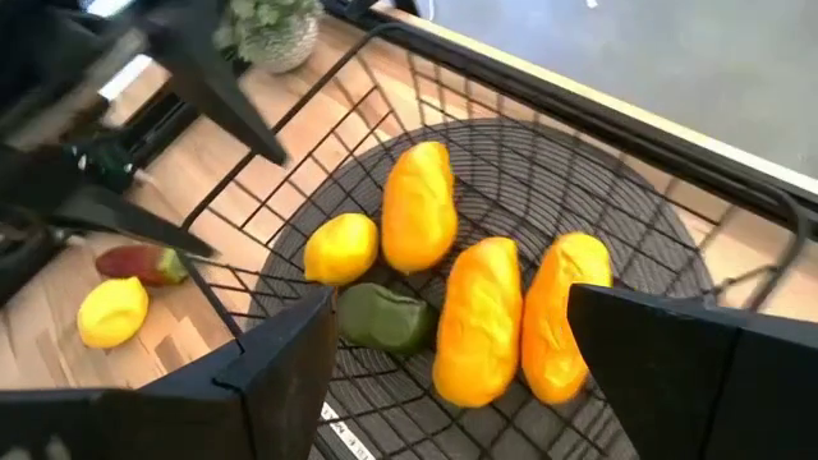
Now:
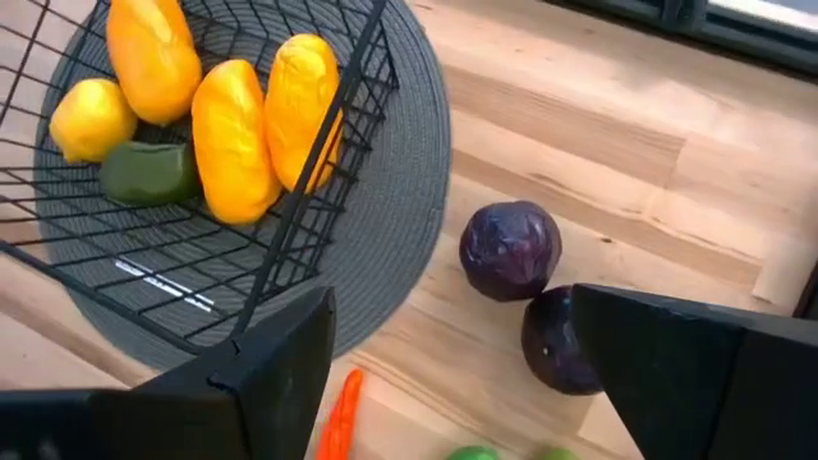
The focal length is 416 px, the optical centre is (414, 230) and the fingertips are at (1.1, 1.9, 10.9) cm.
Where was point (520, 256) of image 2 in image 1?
out of view
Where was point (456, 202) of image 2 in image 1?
out of view
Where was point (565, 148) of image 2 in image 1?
out of view
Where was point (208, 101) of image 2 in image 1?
[472, 273]
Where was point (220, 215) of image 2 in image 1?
[442, 390]
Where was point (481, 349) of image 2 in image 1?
out of view
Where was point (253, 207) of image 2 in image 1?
[483, 397]
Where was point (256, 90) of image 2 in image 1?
[518, 275]
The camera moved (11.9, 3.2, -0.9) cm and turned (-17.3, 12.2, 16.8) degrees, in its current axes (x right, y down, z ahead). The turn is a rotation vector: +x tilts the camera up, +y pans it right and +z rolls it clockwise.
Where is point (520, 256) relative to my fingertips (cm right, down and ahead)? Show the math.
In image 1: out of view, so can't triangulate
Estimated depth ≈ 24.7 cm
Right of the camera = (x − centre x) × depth / focal length = (520 − 414) × 24.7 / 416 = 6.3 cm
Down from the camera = (y − centre y) × depth / focal length = (256 − 230) × 24.7 / 416 = 1.5 cm
From the fingertips = (right, down, depth) − fingertips = (6.3, 1.5, 24.7) − (1.1, 1.9, 10.9) = (5.2, -0.4, 13.8) cm
Between the fingers? no
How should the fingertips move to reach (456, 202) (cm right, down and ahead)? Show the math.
In image 1: out of view, so can't triangulate
Estimated depth ≈ 31.0 cm
Right of the camera = (x − centre x) × depth / focal length = (456 − 414) × 31.0 / 416 = 3.1 cm
Down from the camera = (y − centre y) × depth / focal length = (202 − 230) × 31.0 / 416 = -2.1 cm
From the fingertips = (right, down, depth) − fingertips = (3.1, -2.1, 31.0) − (1.1, 1.9, 10.9) = (2.0, -4.0, 20.1) cm
Between the fingers? no
